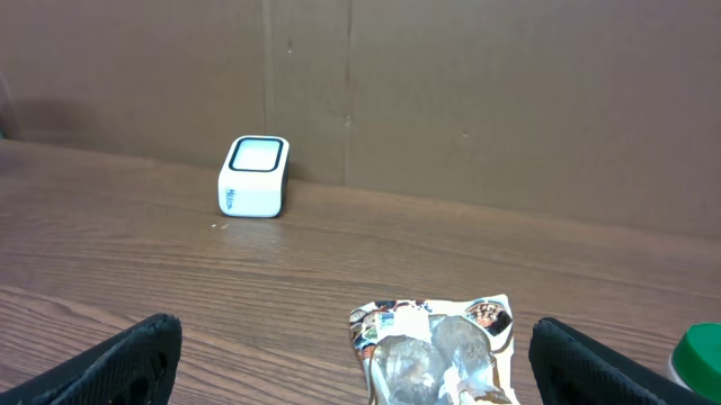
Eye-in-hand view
lateral correction for the green lid:
9 inches right
wrist image vertical delta from the tool axis to the green lid:
5 inches down
fingers to the green lid forward along the gripper's axis:
4 inches
